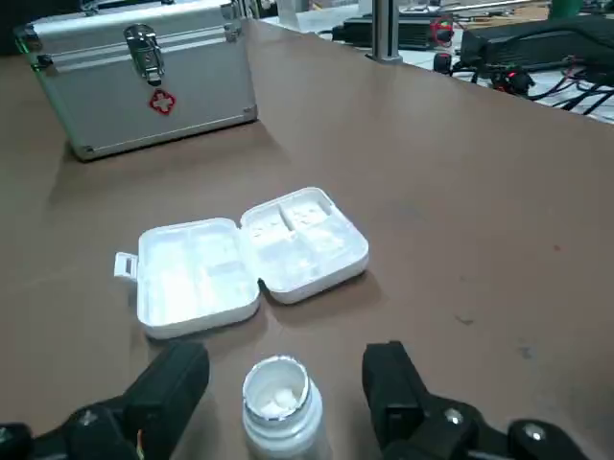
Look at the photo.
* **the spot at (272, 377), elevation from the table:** 4.8 cm
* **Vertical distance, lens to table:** 18.4 cm
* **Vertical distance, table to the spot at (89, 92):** 8.5 cm
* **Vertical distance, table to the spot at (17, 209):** 0.0 cm
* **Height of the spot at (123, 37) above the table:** 13.5 cm
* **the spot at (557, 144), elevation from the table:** 0.0 cm
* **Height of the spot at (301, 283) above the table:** 1.7 cm
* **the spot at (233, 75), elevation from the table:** 7.0 cm
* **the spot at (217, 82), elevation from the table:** 6.6 cm
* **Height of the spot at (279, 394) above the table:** 4.3 cm
